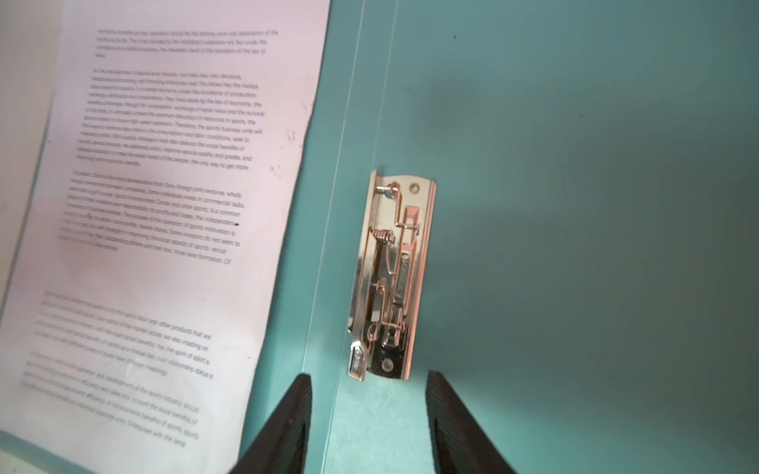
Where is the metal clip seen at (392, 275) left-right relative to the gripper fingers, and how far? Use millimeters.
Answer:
16 mm right
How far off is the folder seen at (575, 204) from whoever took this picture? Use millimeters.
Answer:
131 mm
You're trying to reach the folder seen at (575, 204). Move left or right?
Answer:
right
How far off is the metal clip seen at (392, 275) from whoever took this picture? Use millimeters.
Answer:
143 mm
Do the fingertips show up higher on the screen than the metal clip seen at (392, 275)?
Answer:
no
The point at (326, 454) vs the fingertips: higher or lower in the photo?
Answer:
lower
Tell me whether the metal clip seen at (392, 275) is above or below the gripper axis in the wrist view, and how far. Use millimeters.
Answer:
6 mm up
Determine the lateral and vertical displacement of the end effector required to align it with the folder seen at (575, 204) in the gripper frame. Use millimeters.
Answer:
106 mm right, 42 mm up
